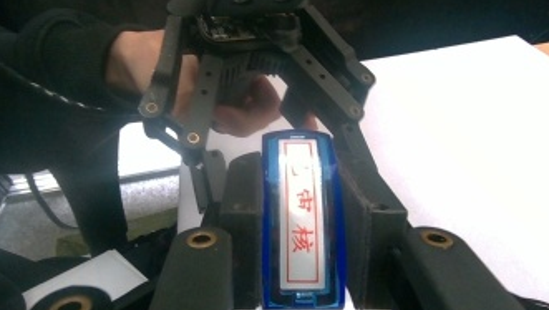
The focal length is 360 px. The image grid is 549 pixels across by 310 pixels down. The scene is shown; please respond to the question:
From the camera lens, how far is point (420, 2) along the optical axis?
1.096m

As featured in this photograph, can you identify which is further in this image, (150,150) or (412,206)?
(150,150)

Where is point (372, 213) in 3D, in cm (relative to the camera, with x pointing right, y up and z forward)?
(2.0, -1.2, 7.3)

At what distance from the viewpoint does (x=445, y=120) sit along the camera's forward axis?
41.4 centimetres

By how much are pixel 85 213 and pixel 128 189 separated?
2.842 ft

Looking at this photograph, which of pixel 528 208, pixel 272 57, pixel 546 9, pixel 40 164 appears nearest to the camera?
pixel 272 57

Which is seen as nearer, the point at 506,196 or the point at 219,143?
the point at 506,196

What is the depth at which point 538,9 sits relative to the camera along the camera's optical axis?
1111 mm

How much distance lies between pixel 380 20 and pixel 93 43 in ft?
3.483

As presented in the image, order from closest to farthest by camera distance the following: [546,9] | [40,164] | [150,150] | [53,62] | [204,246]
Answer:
[204,246] → [53,62] → [40,164] → [546,9] → [150,150]

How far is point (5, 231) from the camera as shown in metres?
1.152

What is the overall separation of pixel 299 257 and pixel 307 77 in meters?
0.113

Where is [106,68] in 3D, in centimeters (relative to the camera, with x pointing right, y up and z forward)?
(-11.5, 5.9, 24.4)

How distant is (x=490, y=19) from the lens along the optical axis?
3.697ft

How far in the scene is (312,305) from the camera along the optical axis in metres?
0.081

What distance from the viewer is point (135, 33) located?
0.796 ft

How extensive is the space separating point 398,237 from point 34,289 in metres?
0.358

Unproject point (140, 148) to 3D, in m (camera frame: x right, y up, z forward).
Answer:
(-0.539, 0.026, 1.430)

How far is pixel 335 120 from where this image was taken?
7.17 inches

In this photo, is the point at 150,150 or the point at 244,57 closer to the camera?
the point at 244,57

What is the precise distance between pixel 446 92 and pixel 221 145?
28.4cm

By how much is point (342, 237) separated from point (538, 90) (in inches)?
18.61

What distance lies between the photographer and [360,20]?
114.2cm
